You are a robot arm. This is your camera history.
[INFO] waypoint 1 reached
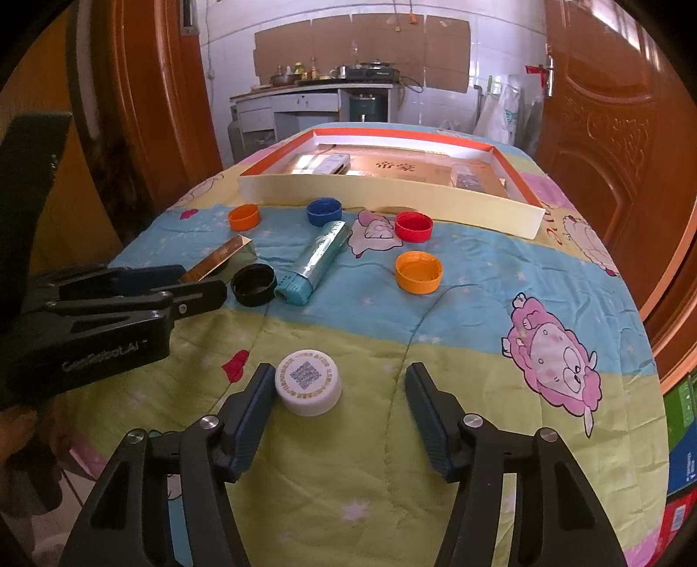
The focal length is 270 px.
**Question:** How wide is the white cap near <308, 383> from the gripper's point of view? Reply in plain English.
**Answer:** About 2.9 cm across.

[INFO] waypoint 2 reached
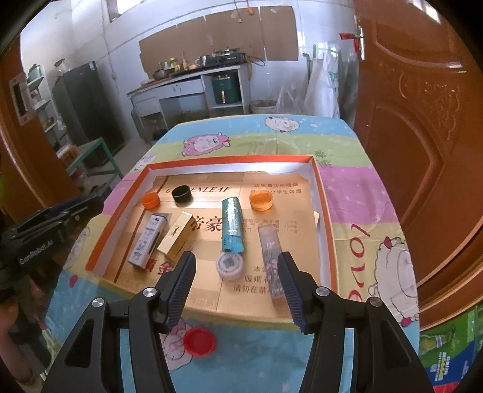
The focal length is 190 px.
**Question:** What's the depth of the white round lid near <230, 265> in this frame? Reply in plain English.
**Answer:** That's 18.5 cm.

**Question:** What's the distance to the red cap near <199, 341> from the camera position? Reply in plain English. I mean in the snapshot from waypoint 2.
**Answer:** It's about 14.1 cm away.

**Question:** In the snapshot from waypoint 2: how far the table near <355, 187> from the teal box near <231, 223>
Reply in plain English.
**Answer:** roughly 20.6 cm

